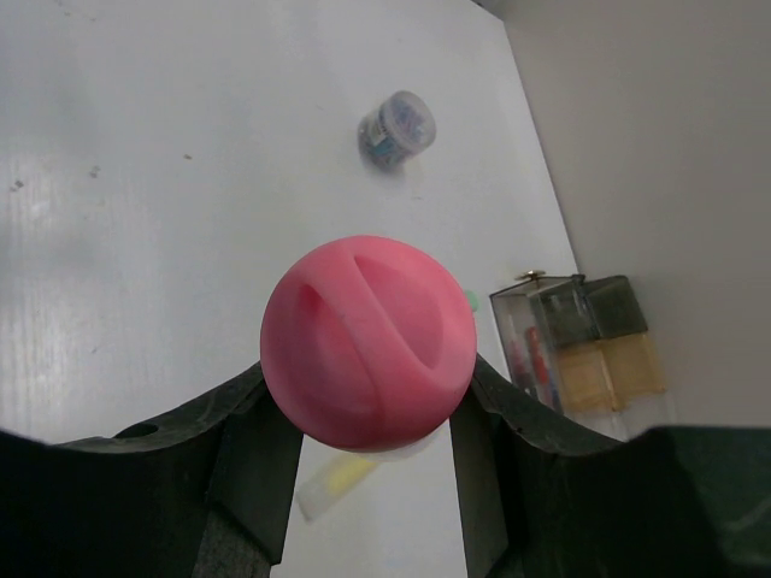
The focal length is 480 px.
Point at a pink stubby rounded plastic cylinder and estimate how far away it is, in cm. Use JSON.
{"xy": [368, 337], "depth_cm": 7.8}
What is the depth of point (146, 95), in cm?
33.3
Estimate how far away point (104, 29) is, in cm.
32.7
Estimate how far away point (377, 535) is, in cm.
35.1
